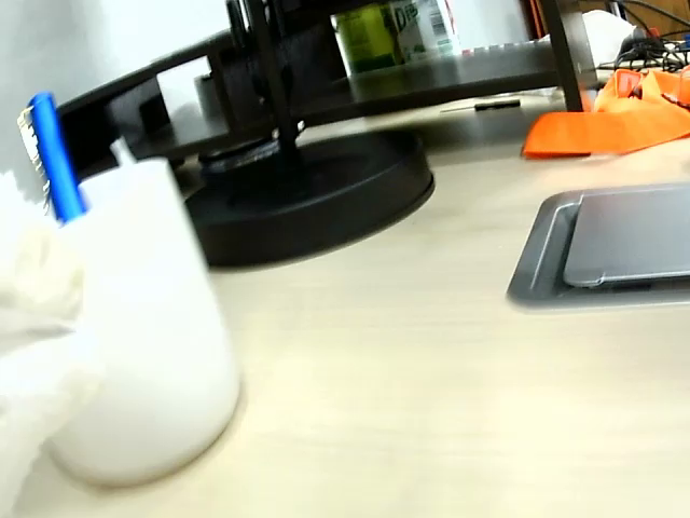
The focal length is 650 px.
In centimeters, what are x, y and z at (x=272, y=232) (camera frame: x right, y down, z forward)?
(-5.2, -2.1, 32.2)

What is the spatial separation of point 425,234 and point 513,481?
181 mm

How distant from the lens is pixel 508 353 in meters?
0.187

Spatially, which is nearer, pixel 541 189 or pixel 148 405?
pixel 148 405

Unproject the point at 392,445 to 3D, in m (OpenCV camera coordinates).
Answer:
(0.005, 0.045, 0.164)

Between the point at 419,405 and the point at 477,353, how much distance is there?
2.7 cm

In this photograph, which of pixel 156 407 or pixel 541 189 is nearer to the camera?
pixel 156 407

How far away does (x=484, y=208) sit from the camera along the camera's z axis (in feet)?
1.015

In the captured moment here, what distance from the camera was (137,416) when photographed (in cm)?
16.9

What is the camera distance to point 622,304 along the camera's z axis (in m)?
0.187

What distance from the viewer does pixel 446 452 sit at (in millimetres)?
154

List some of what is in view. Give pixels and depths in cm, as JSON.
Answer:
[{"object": "grey metal floor-box plate", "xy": [604, 247], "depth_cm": 22.2}]

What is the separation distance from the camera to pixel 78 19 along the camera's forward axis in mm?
623

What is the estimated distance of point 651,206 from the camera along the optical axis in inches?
9.43

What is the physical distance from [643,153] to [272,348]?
212 millimetres

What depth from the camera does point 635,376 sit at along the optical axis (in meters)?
0.153

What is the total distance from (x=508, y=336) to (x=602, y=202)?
0.328ft

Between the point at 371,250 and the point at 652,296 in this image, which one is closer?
the point at 652,296
